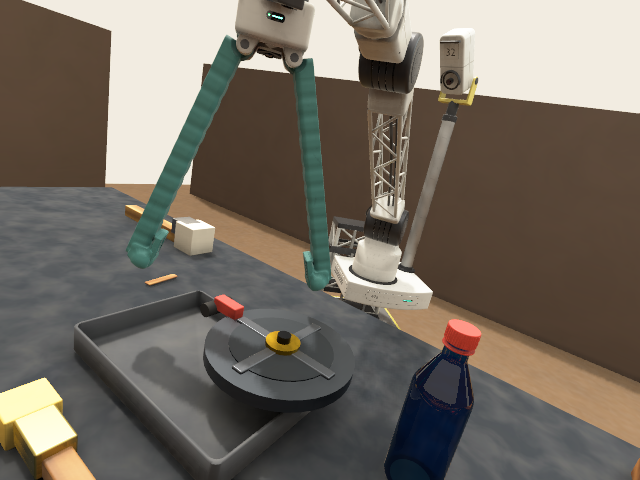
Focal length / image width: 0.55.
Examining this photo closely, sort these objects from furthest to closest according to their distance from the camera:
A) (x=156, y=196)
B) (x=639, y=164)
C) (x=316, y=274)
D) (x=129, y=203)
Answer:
(x=639, y=164)
(x=129, y=203)
(x=316, y=274)
(x=156, y=196)

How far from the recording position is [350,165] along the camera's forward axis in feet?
10.92

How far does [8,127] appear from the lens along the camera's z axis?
3.02 metres

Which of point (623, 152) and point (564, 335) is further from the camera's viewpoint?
point (564, 335)

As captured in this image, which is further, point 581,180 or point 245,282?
point 581,180

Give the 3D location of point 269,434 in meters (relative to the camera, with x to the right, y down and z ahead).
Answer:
(-0.048, 0.187, 0.344)

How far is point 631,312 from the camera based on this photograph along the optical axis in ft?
7.55

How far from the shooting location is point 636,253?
2.25 metres

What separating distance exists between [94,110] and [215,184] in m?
1.42

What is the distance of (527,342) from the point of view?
2.54 m

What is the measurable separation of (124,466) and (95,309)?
276 millimetres

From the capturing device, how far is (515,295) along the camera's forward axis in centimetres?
267.0

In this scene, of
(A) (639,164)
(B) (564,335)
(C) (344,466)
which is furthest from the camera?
(B) (564,335)

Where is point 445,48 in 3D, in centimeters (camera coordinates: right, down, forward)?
(46.4, -70.7, 132.5)

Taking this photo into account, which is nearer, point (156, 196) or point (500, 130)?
point (156, 196)

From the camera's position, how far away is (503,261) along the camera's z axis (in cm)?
269.0

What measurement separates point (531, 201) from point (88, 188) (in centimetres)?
264.1

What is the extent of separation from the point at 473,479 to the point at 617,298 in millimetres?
2649

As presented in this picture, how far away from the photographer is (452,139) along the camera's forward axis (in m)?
2.79

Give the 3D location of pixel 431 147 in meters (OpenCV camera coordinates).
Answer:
(0.899, -0.746, 2.893)

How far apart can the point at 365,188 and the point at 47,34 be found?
9.851 ft

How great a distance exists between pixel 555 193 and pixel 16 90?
4271mm

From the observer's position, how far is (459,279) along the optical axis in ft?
9.47
